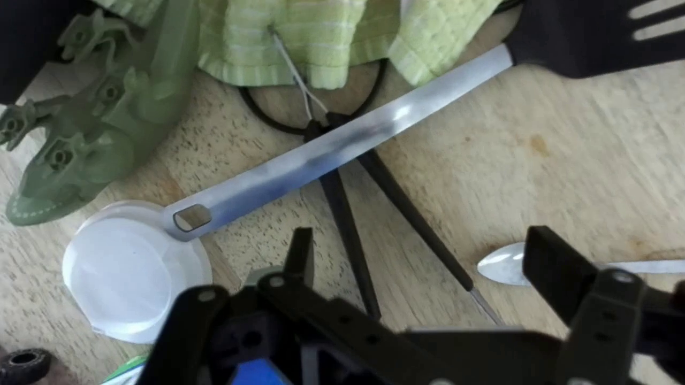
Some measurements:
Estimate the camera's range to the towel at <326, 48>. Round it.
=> around 19 cm
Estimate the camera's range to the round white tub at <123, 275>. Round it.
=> around 23 cm
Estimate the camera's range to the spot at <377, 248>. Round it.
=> around 24 cm
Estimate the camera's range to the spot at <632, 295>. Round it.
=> around 11 cm
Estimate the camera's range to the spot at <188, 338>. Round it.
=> around 9 cm
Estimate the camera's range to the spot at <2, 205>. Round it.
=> around 25 cm
